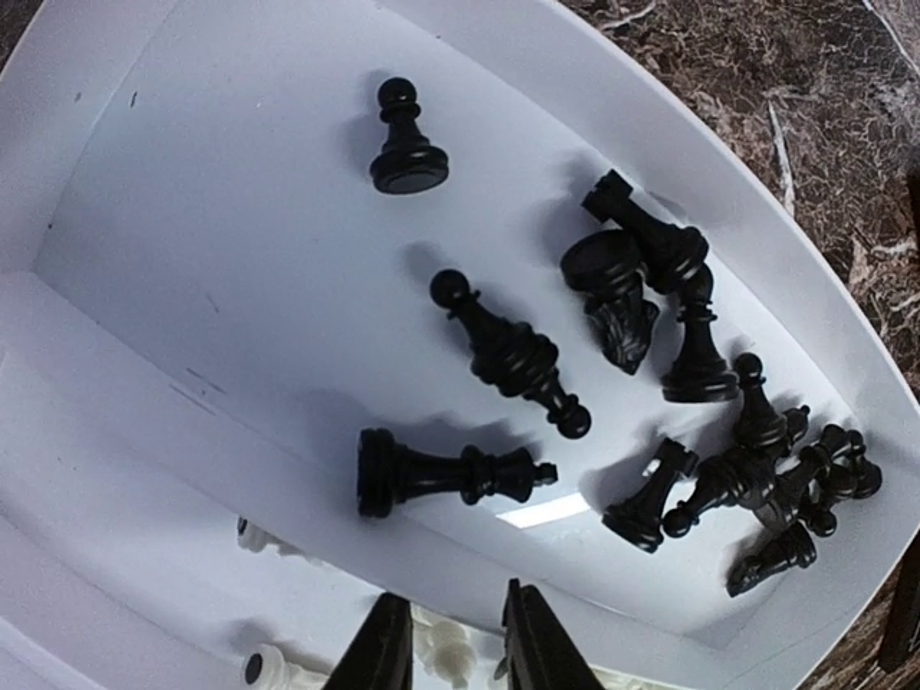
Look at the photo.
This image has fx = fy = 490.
Operator: Is the white divided tray at [219, 309] still farther away than 2cm along the line the tool tip is pointing?
Robot: yes
Operator: Is the white divided tray at [219, 309] left or right of the gripper, and by how much?
Robot: left by 5.3cm
Operator: Calculate the tool-frame translation, excluding approach, that aligns the gripper with the white pawn at [266, 672].
Robot: left by 5.4cm and down by 4.4cm
Operator: Depth to the white pawn at [266, 672], please.
Robot: approximately 11.3cm
Operator: In the image, to point at the white divided tray at [219, 309], up or down for the end effector?
Robot: up
